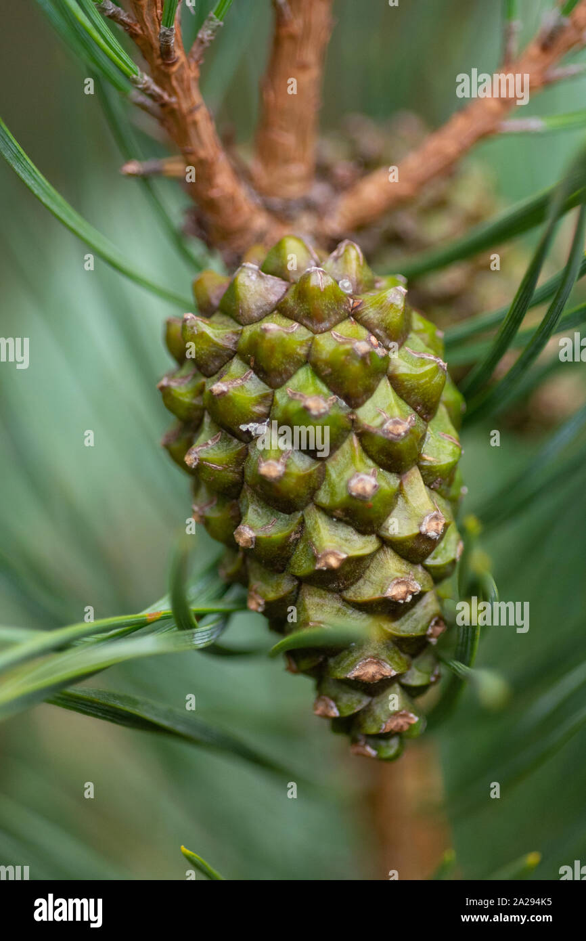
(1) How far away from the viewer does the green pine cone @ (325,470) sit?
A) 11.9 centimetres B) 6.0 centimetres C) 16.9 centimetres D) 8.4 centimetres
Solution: D) 8.4 centimetres
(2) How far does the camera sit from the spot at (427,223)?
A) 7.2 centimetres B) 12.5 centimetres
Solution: B) 12.5 centimetres
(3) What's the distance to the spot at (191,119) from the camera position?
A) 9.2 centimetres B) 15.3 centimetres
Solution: A) 9.2 centimetres
